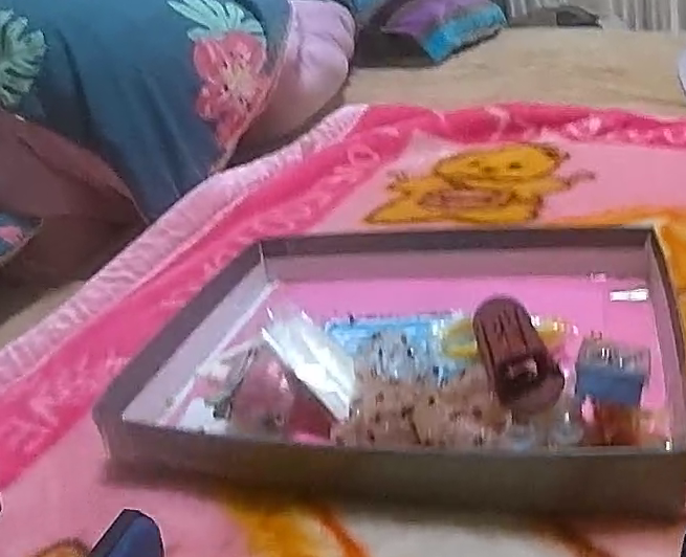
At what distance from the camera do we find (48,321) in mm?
522

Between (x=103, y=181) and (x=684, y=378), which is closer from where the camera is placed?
(x=684, y=378)

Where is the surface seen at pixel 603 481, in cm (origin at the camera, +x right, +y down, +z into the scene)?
(10.5, 8.1, 23.6)

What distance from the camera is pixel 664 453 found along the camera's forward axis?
222 mm

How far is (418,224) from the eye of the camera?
56.5 centimetres

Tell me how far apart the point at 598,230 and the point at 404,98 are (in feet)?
2.392

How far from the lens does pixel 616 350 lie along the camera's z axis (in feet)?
0.852

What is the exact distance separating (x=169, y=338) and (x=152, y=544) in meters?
0.309

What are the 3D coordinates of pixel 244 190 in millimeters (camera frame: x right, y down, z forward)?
(-108, -97, 691)

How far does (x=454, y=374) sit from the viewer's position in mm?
323

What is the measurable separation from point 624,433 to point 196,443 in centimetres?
20.5

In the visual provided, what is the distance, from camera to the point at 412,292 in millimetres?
458

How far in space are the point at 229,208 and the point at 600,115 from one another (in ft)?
1.473

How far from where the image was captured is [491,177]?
0.632 metres

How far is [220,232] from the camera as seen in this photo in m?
0.638

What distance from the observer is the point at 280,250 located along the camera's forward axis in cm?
50.9

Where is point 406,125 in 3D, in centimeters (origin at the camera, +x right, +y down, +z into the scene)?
(7.5, -18.8, 76.8)

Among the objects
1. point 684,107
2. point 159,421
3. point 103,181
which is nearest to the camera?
point 159,421

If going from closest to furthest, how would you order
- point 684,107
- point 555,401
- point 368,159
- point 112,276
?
point 555,401 → point 112,276 → point 368,159 → point 684,107

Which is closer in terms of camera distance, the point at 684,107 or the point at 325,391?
the point at 325,391

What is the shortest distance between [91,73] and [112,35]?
0.052 meters

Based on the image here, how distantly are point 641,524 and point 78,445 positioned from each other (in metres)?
0.324
